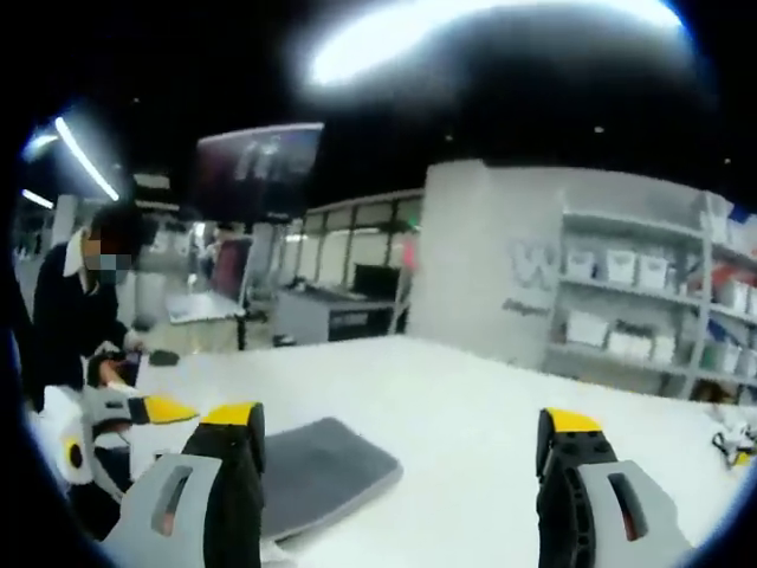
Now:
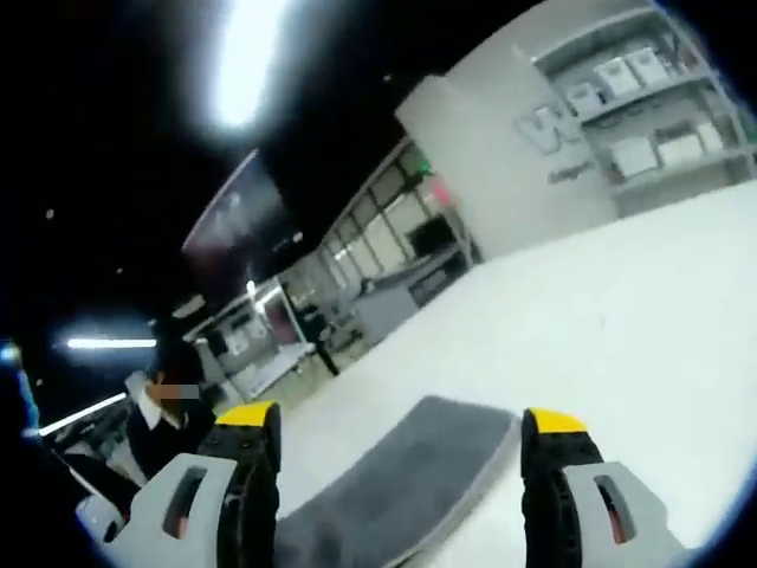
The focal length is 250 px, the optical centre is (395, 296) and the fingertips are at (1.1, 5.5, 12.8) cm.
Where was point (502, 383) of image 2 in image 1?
[394, 439]
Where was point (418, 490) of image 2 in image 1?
[315, 485]
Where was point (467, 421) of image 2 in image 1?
[363, 452]
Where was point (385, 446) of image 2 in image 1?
[287, 439]
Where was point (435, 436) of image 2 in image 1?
[338, 451]
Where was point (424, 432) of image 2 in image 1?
[328, 444]
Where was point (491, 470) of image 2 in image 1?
[370, 492]
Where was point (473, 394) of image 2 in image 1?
[371, 435]
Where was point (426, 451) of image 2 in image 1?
[327, 458]
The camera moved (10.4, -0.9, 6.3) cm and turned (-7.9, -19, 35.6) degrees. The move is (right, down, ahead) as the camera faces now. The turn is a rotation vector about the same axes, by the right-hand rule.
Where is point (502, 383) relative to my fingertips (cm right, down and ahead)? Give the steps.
Same point in image 1: (394, 439)
Lens distortion: noticeable, but triangulation still works here
With the camera's turn undone = (394, 439) rotated by (7.9, 19, -35.6) degrees = (551, 358)
Disparity in x = 551 - 502 = 49 px
Pixels from centre = 551 - 395 = 156 px
Depth = (focal length * move right - pixels from centre * move ahead) / disparity = (250 * 10.4 - 156 * 6.3) / 49 = (2600 - 982.8) / 49 = 1617.2 / 49 = 33.0 cm
Right of the camera ~ 15.9 cm
Down from the camera ~ 13.0 cm
Offset = (right, down, depth) - fingertips = (15.9, 13.0, 33.0) - (1.1, 5.5, 12.8) = (14.8, 7.5, 20.2) cm
If I closed now, would that point be between the fingertips? no
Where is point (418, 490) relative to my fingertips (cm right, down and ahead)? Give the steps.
Same point in image 1: (315, 485)
Lens distortion: too large to triangulate
Depth ~ 20.5 cm
Right of the camera ~ 2.4 cm
Down from the camera ~ 20.5 cm
Offset = (right, down, depth) - fingertips = (2.4, 20.5, 20.5) - (1.1, 5.5, 12.8) = (1.3, 15.0, 7.7) cm
If I closed now, would that point be between the fingertips? no
